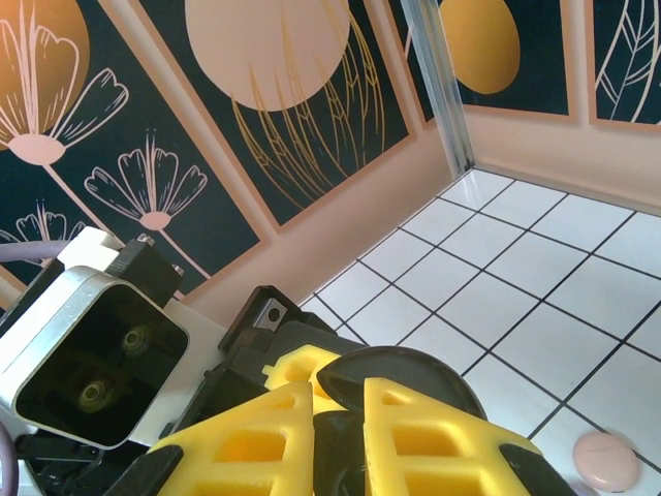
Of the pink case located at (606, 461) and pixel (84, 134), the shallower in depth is the pink case located at (606, 461).
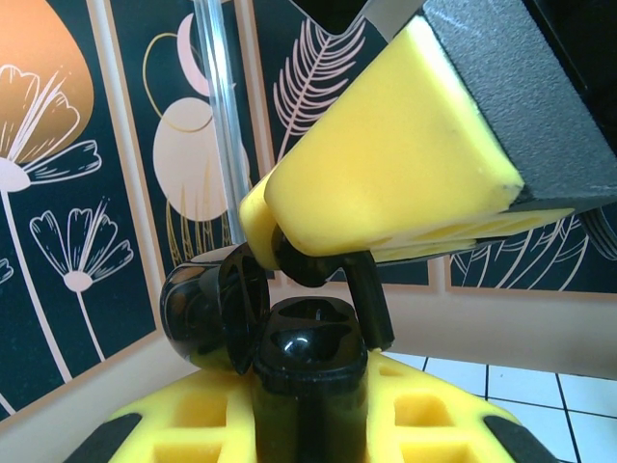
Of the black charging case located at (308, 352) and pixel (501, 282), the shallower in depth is the black charging case located at (308, 352).
